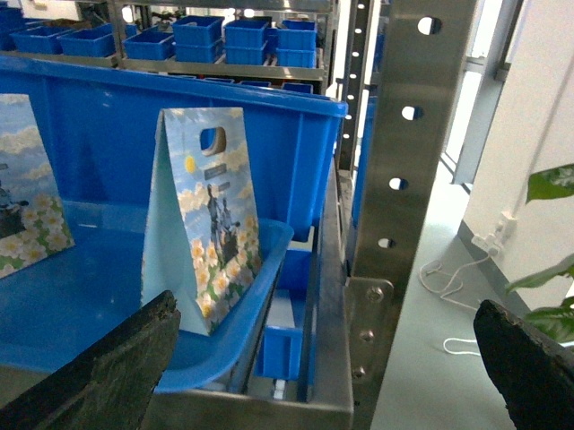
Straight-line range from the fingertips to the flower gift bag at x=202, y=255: 16.3 cm.
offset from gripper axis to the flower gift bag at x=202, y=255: Left by 7.5 cm, then down by 7.4 cm.
